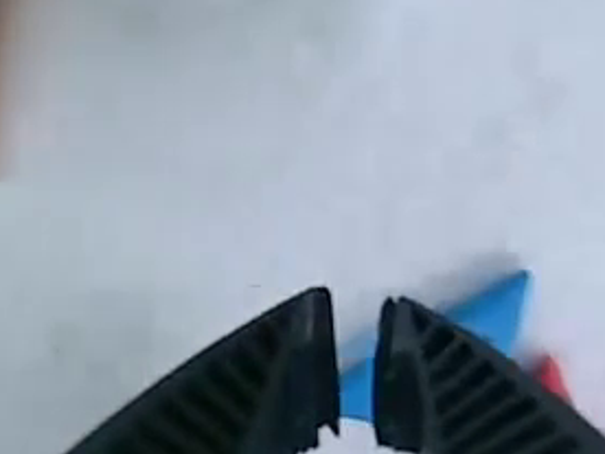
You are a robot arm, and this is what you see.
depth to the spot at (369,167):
0.179 m.
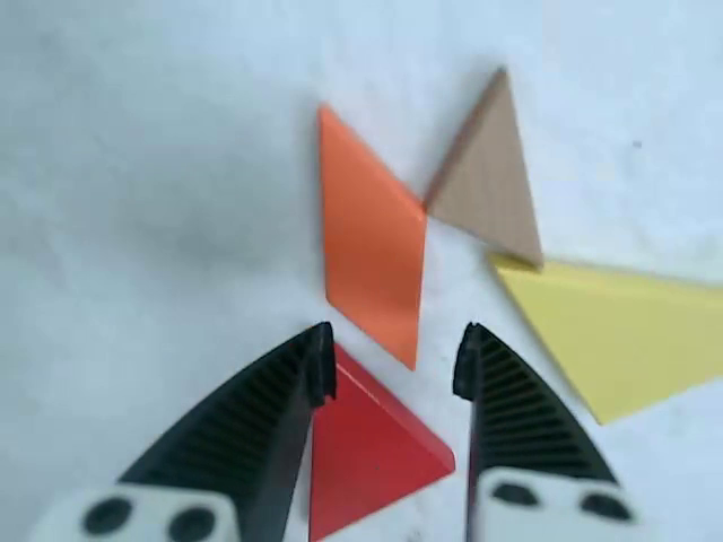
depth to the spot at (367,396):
0.151 m.
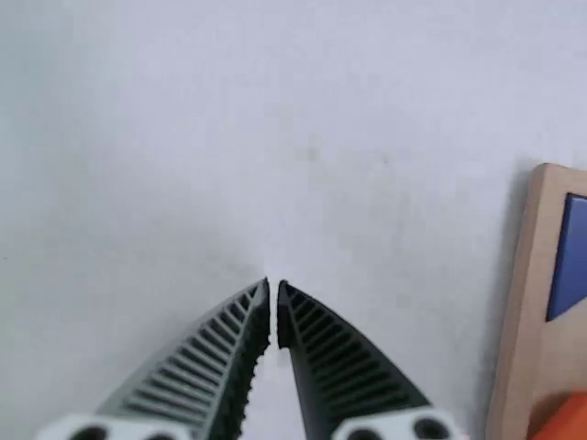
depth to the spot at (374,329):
0.154 m.
